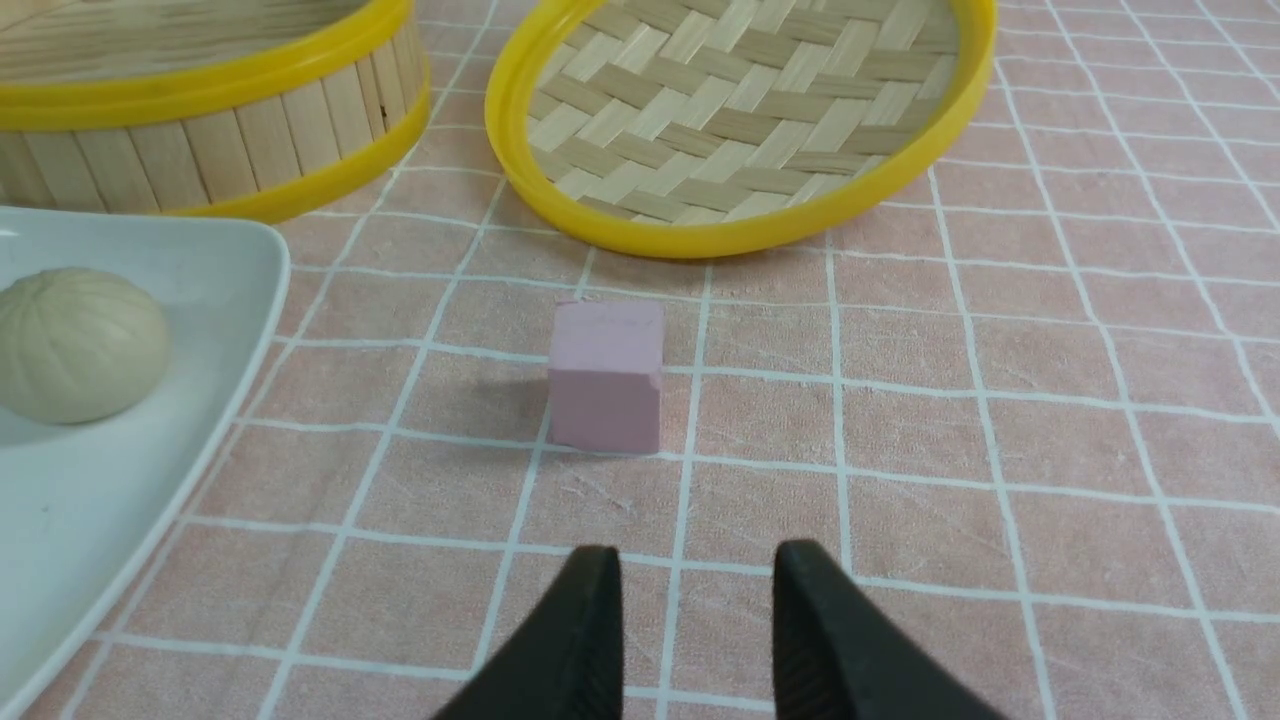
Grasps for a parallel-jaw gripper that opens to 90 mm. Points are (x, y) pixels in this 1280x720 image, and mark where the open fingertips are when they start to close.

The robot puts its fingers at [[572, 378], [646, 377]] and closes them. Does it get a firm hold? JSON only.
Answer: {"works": false, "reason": "too_narrow"}

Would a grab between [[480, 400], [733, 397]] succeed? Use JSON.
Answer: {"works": true}

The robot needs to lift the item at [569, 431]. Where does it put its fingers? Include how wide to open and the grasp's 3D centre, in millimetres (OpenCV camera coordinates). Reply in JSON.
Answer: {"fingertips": [[522, 396], [693, 398]], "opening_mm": 56, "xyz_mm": [-17, 7, 295]}

